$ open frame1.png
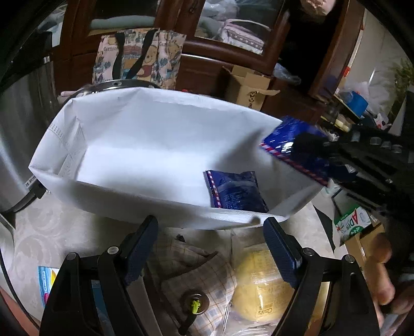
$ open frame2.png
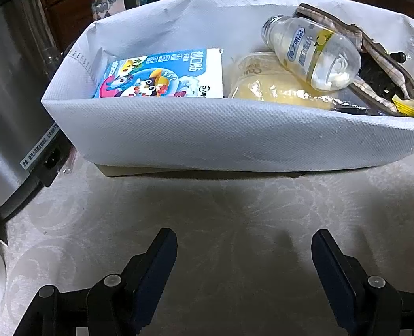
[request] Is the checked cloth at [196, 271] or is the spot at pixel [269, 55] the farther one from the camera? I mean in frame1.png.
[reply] The spot at pixel [269, 55].
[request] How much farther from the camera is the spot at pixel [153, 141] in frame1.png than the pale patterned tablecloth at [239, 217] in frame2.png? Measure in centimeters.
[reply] 5.5 cm.
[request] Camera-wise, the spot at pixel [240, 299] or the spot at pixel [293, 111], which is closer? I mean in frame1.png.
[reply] The spot at pixel [240, 299].
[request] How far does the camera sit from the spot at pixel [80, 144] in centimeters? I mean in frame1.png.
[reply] 16.3 cm.
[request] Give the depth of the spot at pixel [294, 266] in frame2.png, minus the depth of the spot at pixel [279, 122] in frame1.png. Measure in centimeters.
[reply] -8.6 cm.
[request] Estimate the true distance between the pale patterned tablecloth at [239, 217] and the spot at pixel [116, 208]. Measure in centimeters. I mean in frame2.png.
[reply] 9.7 cm.
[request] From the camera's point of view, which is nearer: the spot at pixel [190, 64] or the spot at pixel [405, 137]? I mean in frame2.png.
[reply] The spot at pixel [405, 137].
